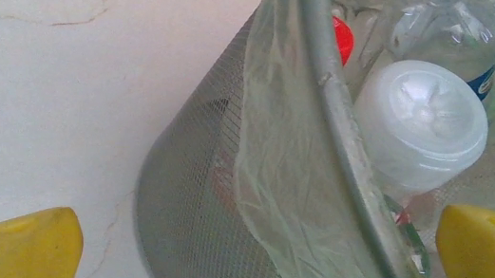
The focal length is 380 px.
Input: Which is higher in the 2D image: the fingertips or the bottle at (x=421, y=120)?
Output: the bottle at (x=421, y=120)
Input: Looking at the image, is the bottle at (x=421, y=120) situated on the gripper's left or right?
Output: right
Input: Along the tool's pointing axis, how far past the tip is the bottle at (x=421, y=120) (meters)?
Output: 0.069
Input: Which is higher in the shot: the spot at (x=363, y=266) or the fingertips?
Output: the fingertips
